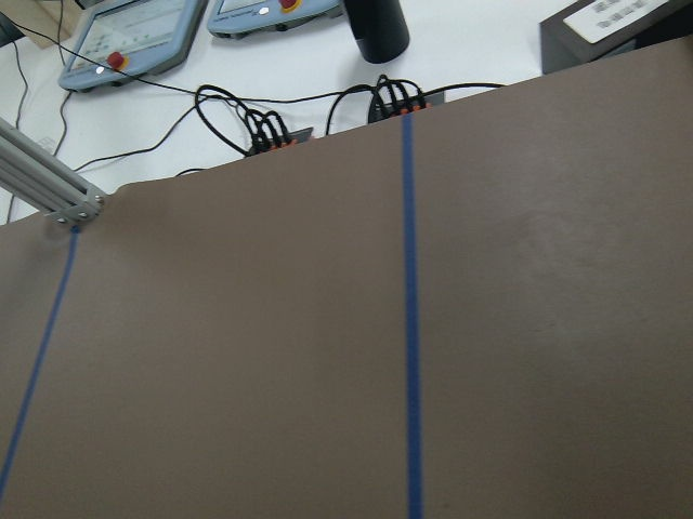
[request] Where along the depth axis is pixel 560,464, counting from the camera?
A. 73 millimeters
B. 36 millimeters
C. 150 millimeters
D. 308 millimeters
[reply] D. 308 millimeters
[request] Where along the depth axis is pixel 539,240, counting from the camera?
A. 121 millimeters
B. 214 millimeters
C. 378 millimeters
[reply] C. 378 millimeters
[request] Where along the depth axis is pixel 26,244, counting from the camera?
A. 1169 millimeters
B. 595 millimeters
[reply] B. 595 millimeters
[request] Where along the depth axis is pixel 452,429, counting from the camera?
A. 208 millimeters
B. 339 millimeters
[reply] B. 339 millimeters
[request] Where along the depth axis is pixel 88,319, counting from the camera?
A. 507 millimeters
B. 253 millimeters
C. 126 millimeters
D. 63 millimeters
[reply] A. 507 millimeters
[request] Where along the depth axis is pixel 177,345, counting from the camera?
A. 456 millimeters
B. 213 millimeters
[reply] A. 456 millimeters
